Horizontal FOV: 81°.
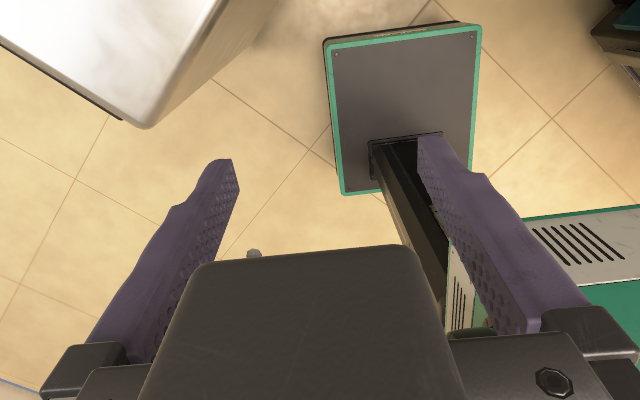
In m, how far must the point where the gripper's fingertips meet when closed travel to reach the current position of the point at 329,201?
1.260

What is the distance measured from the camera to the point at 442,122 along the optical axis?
104.4 centimetres

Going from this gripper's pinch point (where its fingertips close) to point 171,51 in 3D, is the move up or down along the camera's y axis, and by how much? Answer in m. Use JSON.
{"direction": "up", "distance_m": 0.131}

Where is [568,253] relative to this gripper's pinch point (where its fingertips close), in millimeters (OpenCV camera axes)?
(191, 58, 125)

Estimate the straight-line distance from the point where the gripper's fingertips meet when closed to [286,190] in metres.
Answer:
1.237

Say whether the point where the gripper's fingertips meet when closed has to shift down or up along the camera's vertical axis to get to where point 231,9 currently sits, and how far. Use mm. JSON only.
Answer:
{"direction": "up", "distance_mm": 190}

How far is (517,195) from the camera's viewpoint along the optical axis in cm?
144.2

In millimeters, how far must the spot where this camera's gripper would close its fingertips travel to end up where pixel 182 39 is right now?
280

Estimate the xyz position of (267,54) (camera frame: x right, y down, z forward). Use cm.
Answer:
(-16.4, -45.4, 117.2)

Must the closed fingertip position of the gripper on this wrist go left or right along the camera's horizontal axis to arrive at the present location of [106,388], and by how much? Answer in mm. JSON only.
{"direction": "left", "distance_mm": 37}

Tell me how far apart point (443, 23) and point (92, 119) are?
3.748ft

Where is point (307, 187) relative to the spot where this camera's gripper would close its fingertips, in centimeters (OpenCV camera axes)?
(-4.9, -3.1, 122.8)

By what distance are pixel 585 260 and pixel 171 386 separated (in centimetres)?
32.9

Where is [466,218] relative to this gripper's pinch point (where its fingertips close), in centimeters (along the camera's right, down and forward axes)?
(3.9, 2.1, -6.1)

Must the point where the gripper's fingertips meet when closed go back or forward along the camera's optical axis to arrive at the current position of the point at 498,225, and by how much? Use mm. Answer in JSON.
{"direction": "back", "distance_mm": 67}

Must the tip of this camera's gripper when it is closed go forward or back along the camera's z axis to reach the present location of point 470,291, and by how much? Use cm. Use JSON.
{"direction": "forward", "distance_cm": 14.1}

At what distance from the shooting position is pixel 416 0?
3.658 feet

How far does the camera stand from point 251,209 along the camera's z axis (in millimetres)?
1432

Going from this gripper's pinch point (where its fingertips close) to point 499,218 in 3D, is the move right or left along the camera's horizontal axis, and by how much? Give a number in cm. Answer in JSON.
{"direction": "right", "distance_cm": 4.7}

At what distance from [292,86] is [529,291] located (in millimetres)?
1212
